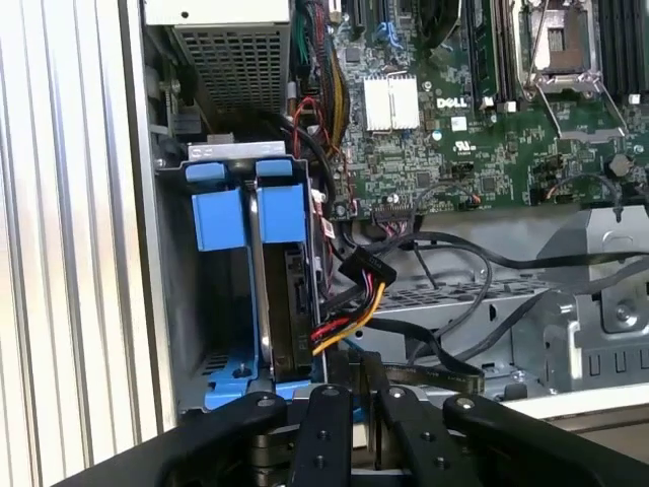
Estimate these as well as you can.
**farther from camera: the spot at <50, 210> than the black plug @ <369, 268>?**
yes

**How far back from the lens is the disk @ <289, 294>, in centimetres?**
19.4 cm

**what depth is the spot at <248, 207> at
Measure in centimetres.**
19.4 cm

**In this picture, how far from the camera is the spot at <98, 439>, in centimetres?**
32.6 cm

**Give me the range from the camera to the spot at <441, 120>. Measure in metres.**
0.338 m

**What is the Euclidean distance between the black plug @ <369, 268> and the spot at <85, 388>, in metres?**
0.279 m

